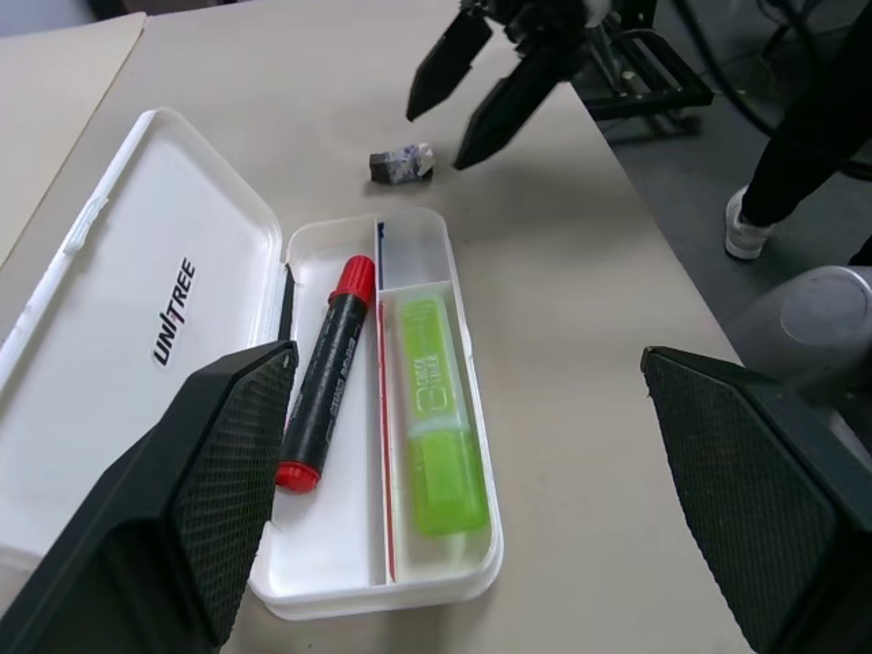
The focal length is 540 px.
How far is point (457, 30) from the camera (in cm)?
28.3
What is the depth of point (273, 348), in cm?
9.5
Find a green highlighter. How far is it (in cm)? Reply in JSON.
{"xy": [446, 480], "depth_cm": 18.2}
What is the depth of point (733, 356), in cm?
22.2
